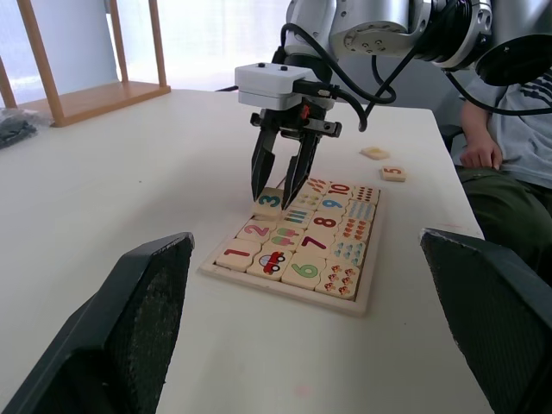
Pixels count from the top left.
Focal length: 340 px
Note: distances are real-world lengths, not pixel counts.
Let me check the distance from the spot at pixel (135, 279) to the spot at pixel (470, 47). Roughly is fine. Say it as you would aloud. Fourteen inches
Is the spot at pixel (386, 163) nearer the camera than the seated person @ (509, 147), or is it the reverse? The spot at pixel (386, 163)
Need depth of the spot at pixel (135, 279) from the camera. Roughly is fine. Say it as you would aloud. Three inches
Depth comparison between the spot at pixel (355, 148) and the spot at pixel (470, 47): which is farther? The spot at pixel (355, 148)
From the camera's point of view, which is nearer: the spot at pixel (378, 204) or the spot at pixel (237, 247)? The spot at pixel (237, 247)
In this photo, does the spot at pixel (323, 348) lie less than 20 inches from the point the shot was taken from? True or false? True
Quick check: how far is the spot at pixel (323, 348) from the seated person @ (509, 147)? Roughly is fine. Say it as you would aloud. Thirty-eight inches
